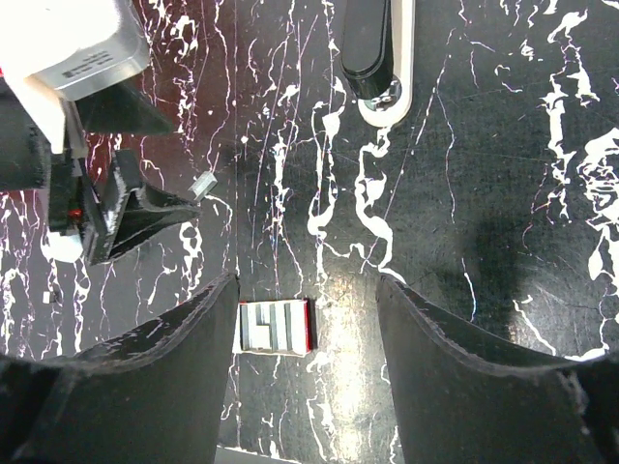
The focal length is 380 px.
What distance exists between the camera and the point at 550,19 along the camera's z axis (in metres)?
0.228

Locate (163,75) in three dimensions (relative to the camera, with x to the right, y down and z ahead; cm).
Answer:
(-14.7, -15.8, 37.0)

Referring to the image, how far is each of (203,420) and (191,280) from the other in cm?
25.0

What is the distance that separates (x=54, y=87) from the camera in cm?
16.0

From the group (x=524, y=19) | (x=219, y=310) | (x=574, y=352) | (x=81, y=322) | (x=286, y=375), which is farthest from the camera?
(x=81, y=322)

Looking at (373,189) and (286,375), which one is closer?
(373,189)

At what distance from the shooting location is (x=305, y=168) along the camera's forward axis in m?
0.295

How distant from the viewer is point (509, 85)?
9.30 inches

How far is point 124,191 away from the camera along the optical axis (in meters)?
0.179

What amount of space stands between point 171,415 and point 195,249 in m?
0.271

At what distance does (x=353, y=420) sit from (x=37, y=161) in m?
0.250

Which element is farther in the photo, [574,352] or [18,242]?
[18,242]

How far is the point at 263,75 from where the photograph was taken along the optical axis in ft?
1.044

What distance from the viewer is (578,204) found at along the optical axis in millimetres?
216

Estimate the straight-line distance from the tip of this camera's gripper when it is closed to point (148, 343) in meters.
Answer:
0.075

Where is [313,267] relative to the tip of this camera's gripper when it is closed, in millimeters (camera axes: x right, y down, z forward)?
(2, 4, 137)

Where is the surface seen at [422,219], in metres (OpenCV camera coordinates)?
(0.073, -0.011, 0.254)

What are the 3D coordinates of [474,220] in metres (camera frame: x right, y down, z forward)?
(0.102, -0.010, 0.240)

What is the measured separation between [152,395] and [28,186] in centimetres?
18.8

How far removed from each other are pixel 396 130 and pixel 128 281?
0.290 m

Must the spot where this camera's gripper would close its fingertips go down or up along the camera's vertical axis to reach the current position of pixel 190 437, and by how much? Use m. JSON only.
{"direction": "down", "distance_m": 0.028}

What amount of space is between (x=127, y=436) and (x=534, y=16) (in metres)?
0.293

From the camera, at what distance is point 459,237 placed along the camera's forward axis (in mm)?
243

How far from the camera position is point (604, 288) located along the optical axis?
0.684 feet

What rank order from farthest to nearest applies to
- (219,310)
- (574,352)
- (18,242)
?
(18,242) > (574,352) > (219,310)

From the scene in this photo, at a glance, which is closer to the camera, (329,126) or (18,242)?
(329,126)

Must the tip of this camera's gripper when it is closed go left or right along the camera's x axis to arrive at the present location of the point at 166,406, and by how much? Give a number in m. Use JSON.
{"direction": "left", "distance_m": 0.028}
